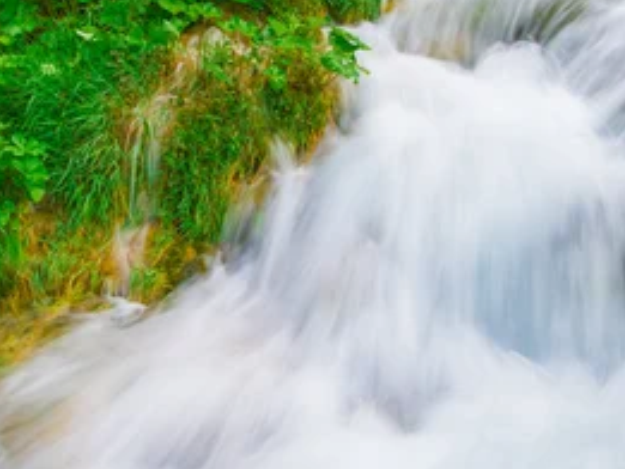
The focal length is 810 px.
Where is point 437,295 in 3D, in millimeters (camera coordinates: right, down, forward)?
(636, 305, 4334)

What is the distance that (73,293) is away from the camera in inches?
165

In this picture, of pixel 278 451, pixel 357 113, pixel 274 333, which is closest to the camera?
pixel 278 451

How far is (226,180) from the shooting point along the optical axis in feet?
15.1

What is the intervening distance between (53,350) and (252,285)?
42.6 inches

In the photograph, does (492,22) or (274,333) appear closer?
(274,333)

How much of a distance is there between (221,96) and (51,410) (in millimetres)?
2010

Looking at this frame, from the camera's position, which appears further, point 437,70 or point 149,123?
point 437,70

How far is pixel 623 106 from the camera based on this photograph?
5120mm

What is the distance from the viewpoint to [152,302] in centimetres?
427

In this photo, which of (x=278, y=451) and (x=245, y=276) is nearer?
(x=278, y=451)

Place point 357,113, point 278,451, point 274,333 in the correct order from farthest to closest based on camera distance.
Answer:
point 357,113
point 274,333
point 278,451

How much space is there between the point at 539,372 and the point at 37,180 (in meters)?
2.61

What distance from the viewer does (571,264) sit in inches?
170

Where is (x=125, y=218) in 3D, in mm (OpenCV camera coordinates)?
(-1036, -89, 4434)

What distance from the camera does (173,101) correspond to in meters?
4.66

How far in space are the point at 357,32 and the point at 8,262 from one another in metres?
3.10

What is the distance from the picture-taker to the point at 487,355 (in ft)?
13.3

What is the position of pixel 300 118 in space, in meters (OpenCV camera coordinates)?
(-0.08, -0.71, 4.89)

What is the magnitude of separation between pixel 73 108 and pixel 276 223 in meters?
1.33

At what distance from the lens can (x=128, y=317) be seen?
13.7 feet

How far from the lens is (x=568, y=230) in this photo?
4419 mm

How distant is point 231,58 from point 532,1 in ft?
8.44
